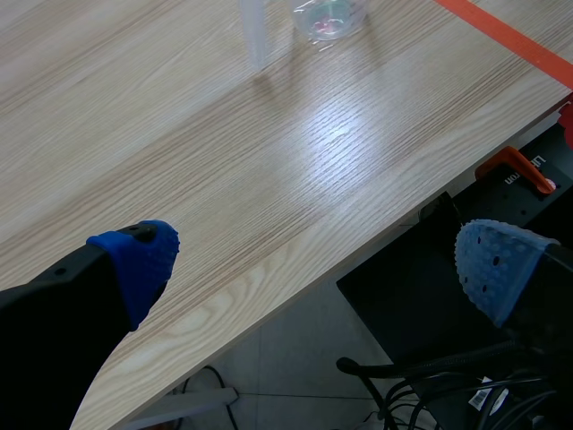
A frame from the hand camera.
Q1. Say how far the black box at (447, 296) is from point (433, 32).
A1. 30.6 cm

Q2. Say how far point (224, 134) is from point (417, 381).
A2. 35.8 cm

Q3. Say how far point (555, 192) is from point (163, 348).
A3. 49.5 cm

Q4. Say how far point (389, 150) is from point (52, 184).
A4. 31.9 cm

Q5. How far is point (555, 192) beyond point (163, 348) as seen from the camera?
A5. 19.1 cm

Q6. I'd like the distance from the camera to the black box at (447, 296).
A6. 44.9 cm

